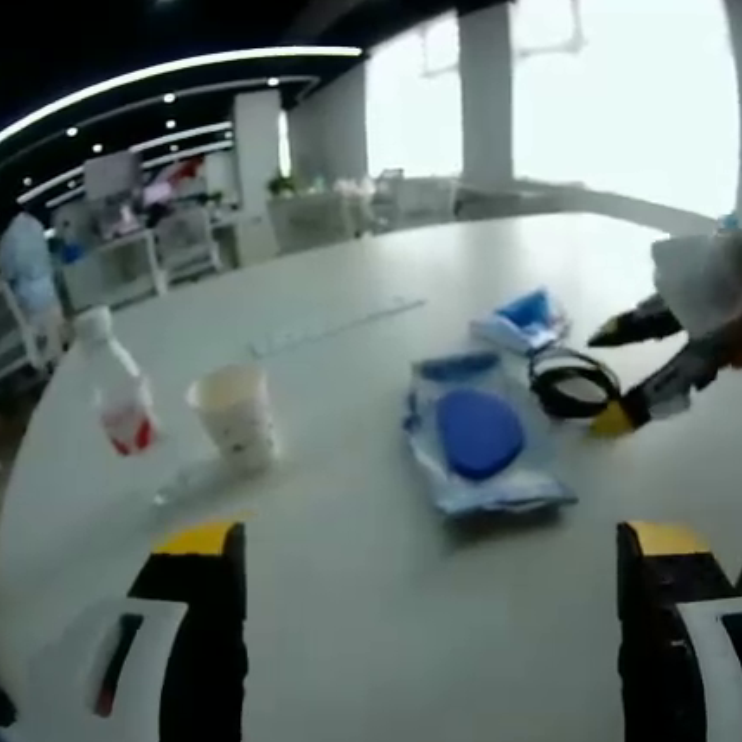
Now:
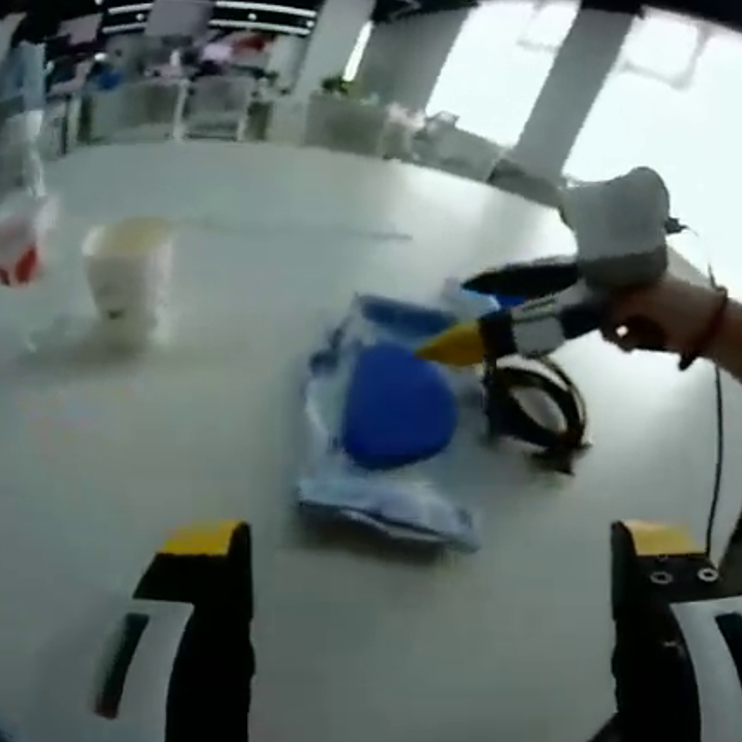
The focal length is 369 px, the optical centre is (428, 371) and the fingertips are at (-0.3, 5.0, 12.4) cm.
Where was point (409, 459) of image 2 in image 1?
[504, 461]
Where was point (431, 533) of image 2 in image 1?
[543, 500]
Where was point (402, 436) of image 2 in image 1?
[493, 448]
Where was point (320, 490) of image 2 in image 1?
[457, 502]
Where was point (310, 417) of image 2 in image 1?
[423, 462]
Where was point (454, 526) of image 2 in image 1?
[556, 491]
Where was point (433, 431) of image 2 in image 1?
[512, 436]
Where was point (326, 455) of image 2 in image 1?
[448, 481]
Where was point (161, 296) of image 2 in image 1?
[269, 421]
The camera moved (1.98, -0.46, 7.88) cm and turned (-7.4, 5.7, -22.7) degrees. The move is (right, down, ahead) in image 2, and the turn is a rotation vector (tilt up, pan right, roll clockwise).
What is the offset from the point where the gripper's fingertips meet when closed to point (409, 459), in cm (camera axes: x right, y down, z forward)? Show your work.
Same point in image 1: (504, 461)
Lens distortion: too large to triangulate
Depth by eye: about 22.0 cm
Right of the camera = (x - centre x) * depth / focal length = (409 - 428) * 22.0 / 369 = -1.1 cm
Down from the camera = (y - centre y) * depth / focal length = (459 - 371) * 22.0 / 369 = 5.2 cm
Offset = (right, down, depth) - fingertips = (-1.1, 5.2, 22.0) - (-0.3, 5.0, 12.4) = (-0.8, 0.2, 9.6) cm
Is that point where the fingertips would close? no
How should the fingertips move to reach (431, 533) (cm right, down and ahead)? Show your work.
Same point in image 1: (543, 500)
Lens distortion: too large to triangulate
Depth by eye: about 17.5 cm
Right of the camera: about 0.2 cm
Down from the camera: about 8.3 cm
Offset = (right, down, depth) - fingertips = (0.2, 8.3, 17.5) - (-0.3, 5.0, 12.4) = (0.5, 3.3, 5.1) cm
Is that point where the fingertips would close? no
